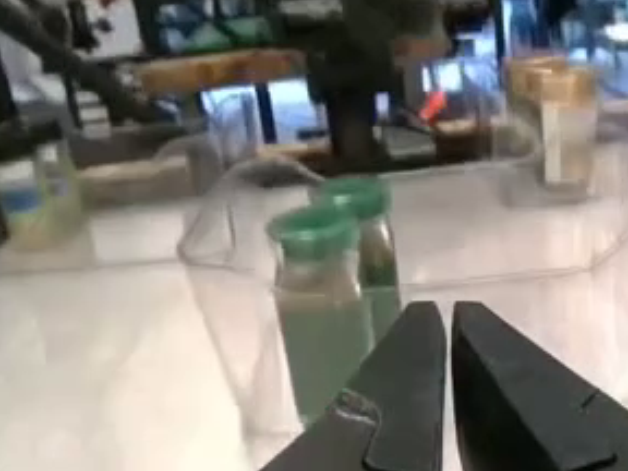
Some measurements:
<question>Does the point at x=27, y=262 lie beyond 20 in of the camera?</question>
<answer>Yes.</answer>
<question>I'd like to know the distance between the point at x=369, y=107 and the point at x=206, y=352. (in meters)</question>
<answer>That's roughly 0.352 m.</answer>
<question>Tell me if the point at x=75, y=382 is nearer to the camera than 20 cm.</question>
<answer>No.</answer>
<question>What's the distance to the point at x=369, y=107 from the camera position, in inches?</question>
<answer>28.5 in, roughly.</answer>
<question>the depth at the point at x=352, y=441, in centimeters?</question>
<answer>Somewhere near 6.5 cm.</answer>
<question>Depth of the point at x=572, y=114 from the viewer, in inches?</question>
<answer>The point at x=572, y=114 sits about 22.5 in away.</answer>
